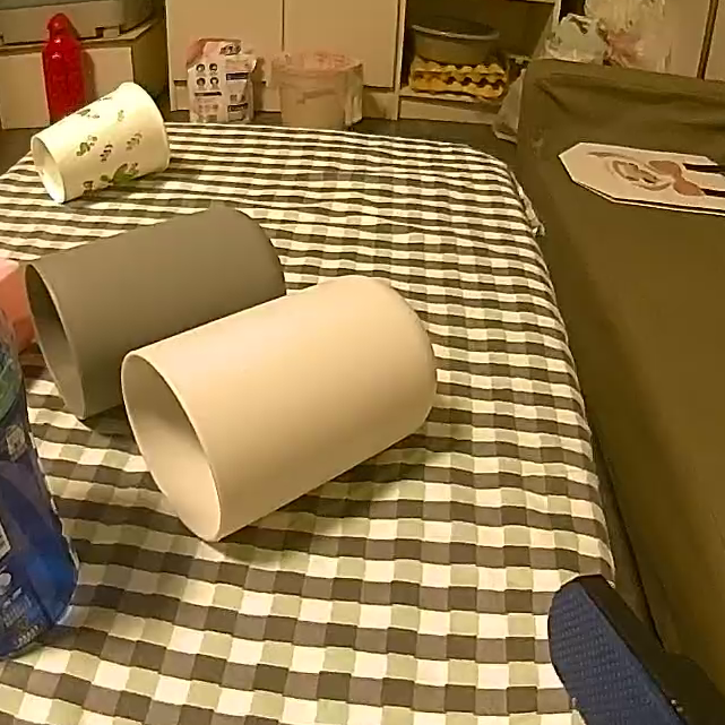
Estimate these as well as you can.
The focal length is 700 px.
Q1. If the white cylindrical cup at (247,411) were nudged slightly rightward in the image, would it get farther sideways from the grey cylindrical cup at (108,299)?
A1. Yes

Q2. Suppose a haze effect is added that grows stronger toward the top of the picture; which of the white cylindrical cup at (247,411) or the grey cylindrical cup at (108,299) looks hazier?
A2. The grey cylindrical cup

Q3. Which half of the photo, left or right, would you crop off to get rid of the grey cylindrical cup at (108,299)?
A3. Left

